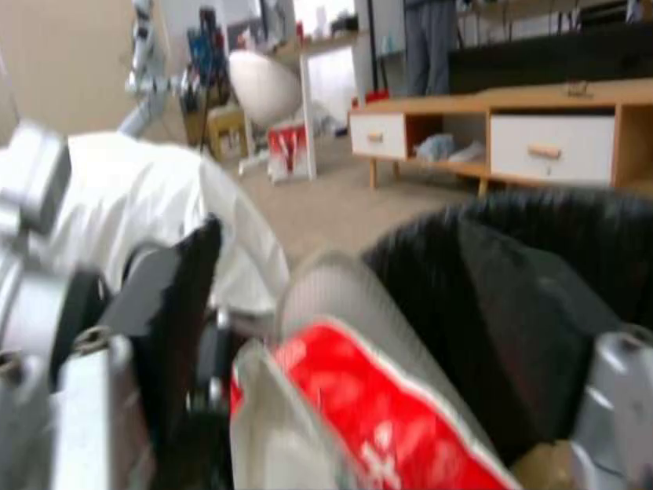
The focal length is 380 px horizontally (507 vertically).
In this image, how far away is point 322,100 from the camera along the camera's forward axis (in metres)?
4.336

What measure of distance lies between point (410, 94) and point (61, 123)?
2.839 m

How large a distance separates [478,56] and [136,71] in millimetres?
2531

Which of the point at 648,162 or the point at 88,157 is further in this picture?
the point at 648,162

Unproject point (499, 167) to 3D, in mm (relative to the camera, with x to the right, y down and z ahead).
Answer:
(740, -249, 1663)

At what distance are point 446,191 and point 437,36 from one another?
94.6 centimetres

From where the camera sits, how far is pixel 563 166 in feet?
4.711

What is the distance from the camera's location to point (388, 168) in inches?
106.08

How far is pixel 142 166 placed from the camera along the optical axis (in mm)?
617

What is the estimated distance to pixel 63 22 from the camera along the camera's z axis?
3.066 metres

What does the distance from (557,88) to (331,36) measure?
1.745 meters

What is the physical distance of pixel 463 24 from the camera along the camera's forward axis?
330.8 centimetres

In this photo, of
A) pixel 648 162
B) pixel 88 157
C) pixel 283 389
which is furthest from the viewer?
pixel 648 162

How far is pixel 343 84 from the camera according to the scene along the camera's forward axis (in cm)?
398.6

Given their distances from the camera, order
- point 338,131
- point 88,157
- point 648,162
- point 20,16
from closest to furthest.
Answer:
point 88,157 < point 648,162 < point 20,16 < point 338,131

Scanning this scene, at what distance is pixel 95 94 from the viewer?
3.198 meters

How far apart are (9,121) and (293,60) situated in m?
2.312

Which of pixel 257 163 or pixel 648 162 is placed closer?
pixel 648 162

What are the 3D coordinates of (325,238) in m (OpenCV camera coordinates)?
(-0.007, -0.025, 1.847)

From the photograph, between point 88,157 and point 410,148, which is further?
point 410,148

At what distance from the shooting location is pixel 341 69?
12.919ft

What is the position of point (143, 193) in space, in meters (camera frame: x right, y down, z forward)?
(-0.288, -0.061, 0.592)

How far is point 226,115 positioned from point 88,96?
4.479ft
